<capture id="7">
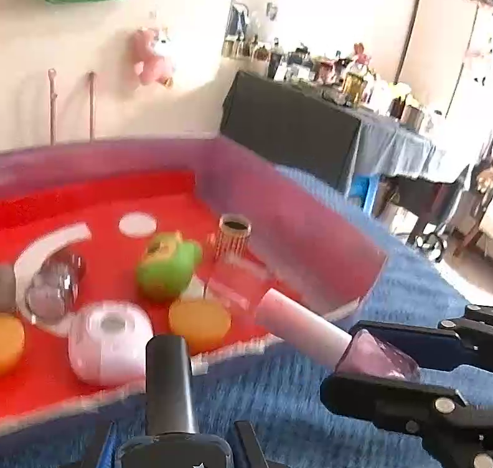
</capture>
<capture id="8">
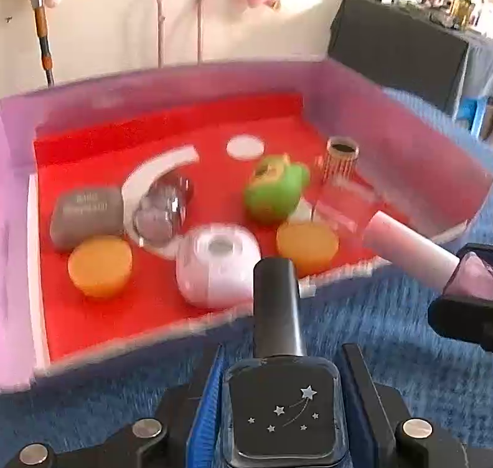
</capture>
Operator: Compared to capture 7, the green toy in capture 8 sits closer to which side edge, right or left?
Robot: Right.
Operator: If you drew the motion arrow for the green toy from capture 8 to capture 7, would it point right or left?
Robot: Left.
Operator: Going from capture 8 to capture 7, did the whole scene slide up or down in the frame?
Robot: Down.
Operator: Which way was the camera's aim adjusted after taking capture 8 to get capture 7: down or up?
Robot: Up.
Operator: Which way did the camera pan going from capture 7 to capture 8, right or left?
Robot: Left.
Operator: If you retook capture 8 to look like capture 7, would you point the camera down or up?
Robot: Up.
